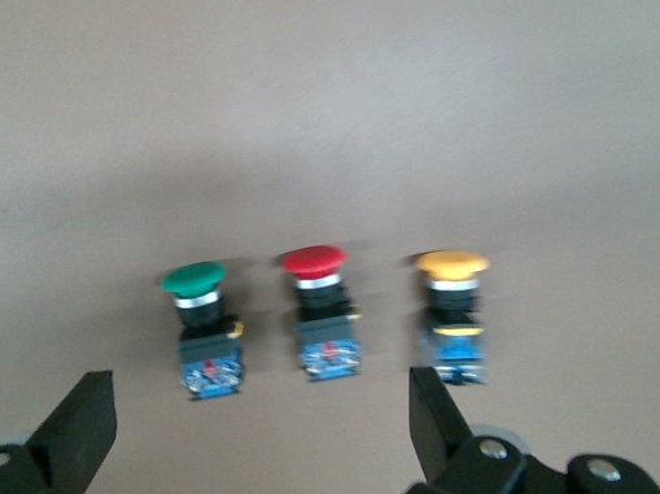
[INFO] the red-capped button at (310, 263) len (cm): 4
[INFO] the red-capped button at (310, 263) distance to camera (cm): 30
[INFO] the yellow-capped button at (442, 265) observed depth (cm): 31
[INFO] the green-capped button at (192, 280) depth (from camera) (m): 0.30
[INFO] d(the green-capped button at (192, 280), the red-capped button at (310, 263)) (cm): 7
